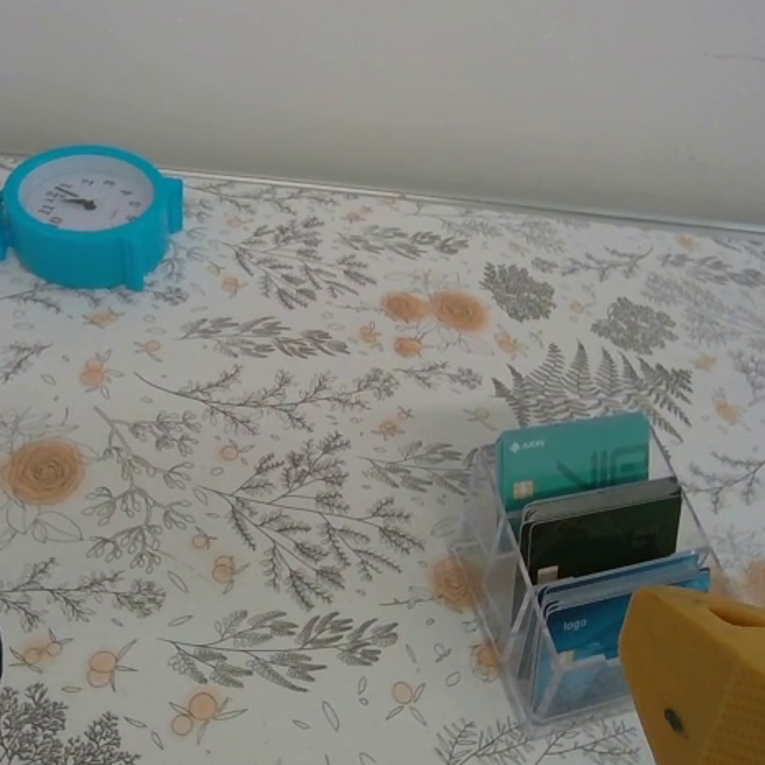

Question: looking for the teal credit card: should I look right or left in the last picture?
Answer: right

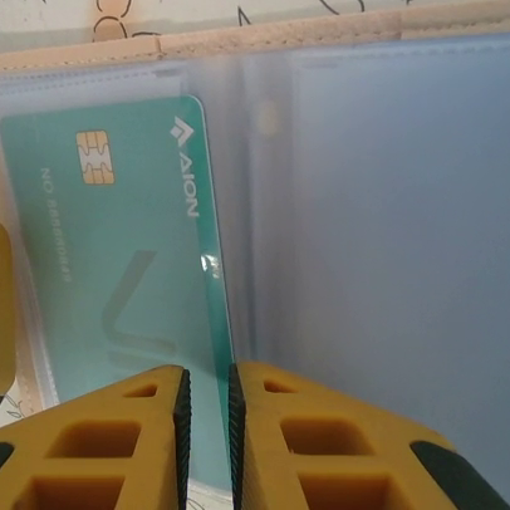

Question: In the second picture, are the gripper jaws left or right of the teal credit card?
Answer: right

